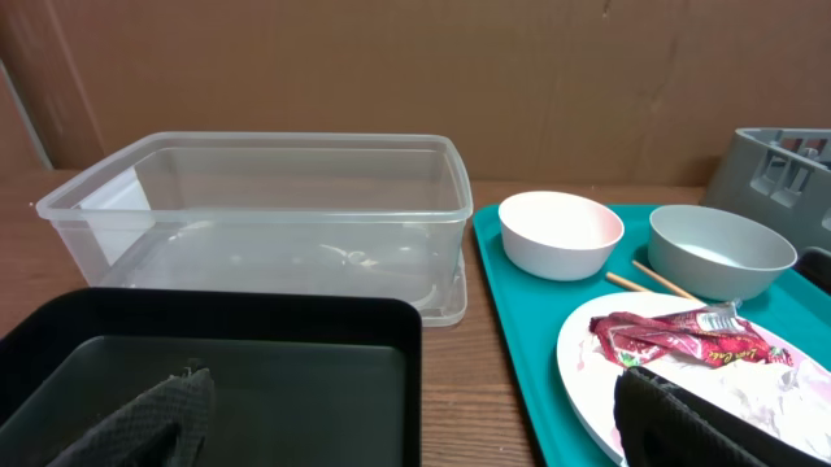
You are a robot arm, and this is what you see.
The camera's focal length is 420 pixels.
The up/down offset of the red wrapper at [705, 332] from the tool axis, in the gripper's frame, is 0.121 m down.
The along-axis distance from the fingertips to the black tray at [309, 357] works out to 0.171 m.
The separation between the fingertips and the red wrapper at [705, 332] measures 0.291 m.
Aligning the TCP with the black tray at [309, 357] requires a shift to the left.
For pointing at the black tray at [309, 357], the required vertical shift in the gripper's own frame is down.
